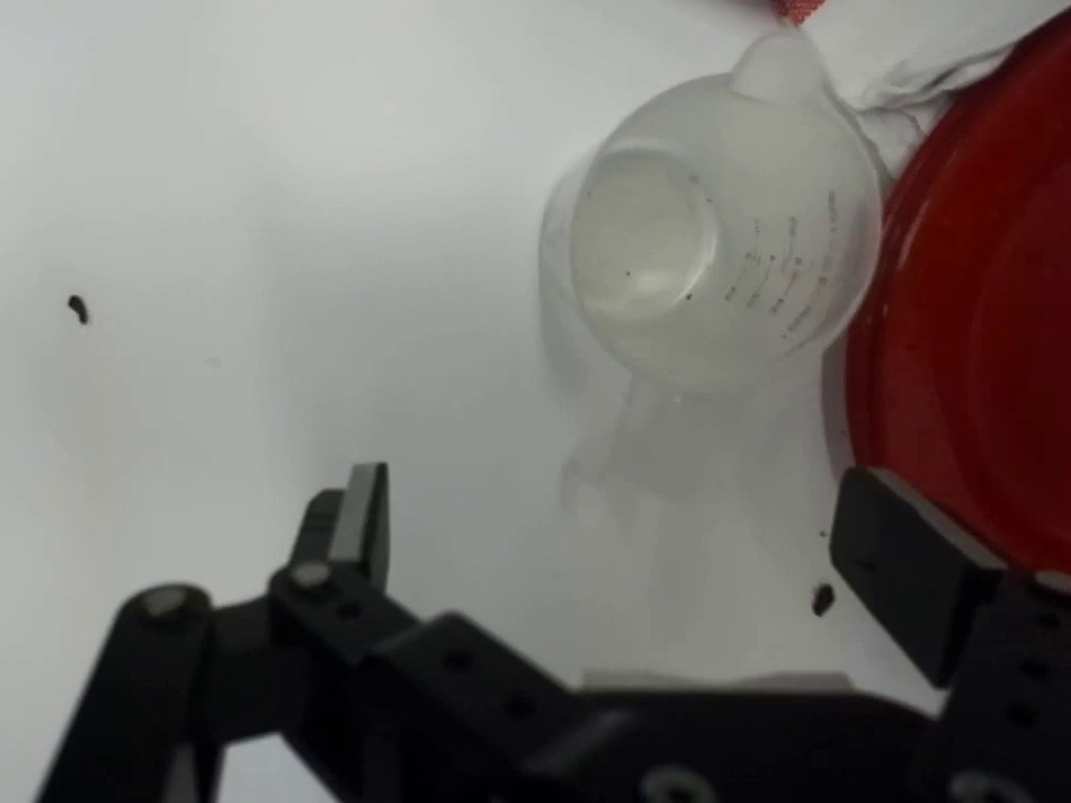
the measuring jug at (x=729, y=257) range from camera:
29.3 centimetres
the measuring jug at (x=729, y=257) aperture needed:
11.4 centimetres
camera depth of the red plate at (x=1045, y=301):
28.7 centimetres
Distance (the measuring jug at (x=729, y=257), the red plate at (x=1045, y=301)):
11.0 centimetres
